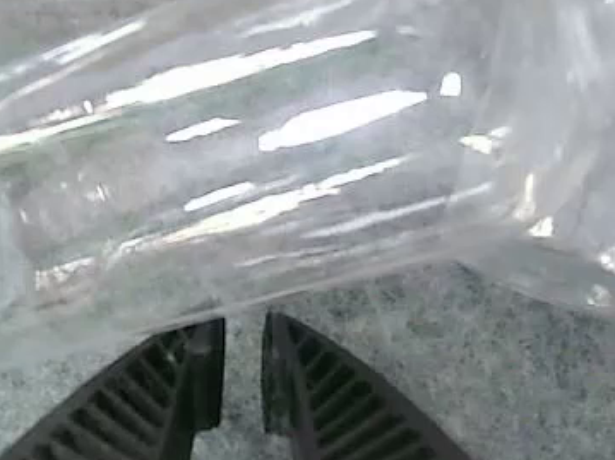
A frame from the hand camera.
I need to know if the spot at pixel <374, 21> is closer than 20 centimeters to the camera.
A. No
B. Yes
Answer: B
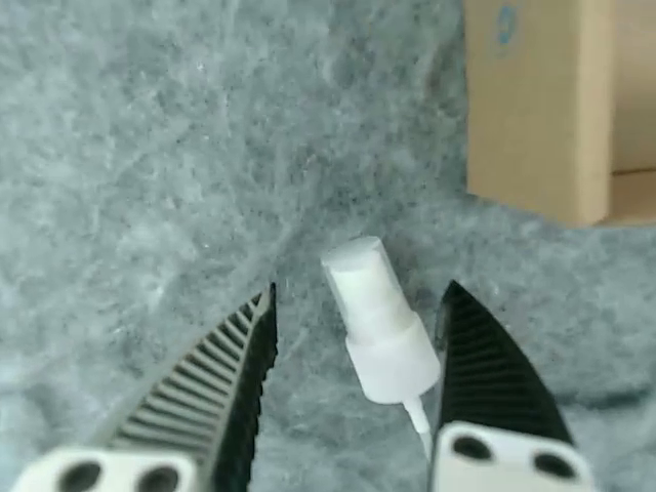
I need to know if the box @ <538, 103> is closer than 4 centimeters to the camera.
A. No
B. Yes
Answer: A
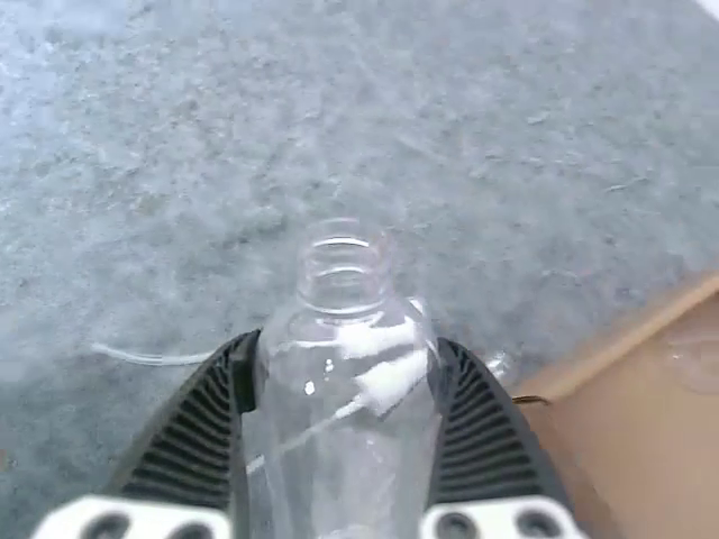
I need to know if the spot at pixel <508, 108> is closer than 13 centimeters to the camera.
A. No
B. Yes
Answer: A
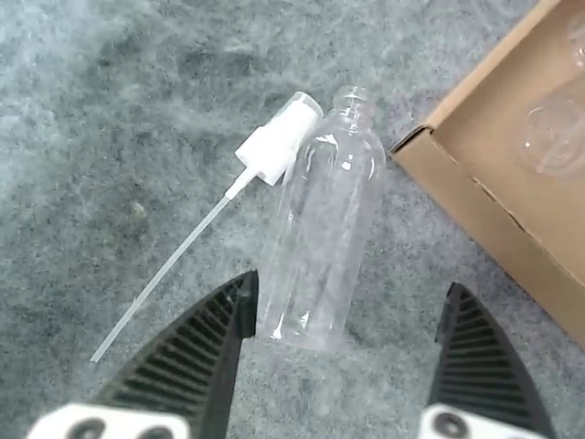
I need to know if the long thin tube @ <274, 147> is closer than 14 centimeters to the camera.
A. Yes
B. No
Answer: B
